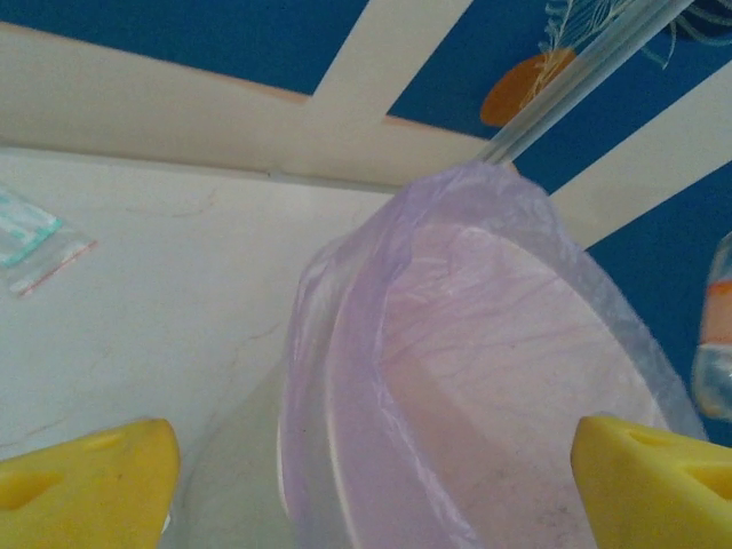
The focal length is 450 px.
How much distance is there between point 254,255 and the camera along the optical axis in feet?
1.822

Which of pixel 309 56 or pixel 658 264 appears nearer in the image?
pixel 309 56

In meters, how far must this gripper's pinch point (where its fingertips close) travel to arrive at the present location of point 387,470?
0.058

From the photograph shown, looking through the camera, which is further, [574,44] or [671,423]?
[574,44]

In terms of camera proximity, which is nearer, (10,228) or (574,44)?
(10,228)

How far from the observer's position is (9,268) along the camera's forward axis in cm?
39.7

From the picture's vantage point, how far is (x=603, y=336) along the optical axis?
0.315 metres

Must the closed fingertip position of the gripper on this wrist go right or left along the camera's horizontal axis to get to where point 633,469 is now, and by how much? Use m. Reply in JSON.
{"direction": "right", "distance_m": 0.042}

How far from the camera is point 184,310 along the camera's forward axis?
0.470m

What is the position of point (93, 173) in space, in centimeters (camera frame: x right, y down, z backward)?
(-30.2, -11.1, -49.2)

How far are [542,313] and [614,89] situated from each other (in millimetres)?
535

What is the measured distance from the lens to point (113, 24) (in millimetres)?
408

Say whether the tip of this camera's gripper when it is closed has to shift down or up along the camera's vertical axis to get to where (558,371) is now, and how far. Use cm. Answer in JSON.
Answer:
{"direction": "down", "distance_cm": 3.4}

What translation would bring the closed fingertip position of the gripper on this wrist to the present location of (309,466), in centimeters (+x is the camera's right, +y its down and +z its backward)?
(-2.3, 3.8, -7.7)

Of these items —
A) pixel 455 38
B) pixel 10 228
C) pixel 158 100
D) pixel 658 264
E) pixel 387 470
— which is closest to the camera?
pixel 387 470

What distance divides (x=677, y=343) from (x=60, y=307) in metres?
0.757

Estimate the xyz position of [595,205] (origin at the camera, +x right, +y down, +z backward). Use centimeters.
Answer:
(36.2, -10.9, -70.8)

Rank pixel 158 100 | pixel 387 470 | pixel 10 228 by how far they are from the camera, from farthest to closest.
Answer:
1. pixel 158 100
2. pixel 10 228
3. pixel 387 470

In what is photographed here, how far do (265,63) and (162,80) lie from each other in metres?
0.112

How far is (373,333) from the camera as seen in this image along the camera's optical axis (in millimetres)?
165

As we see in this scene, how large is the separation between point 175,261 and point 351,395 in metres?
0.397

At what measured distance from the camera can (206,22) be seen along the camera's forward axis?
0.437 metres

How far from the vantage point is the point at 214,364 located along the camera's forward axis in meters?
0.459

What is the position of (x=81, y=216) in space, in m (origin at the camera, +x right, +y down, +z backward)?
(-0.294, -0.059, -0.460)

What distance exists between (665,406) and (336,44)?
0.475 meters

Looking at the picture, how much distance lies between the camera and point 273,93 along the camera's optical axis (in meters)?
0.544

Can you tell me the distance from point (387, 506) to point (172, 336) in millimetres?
367
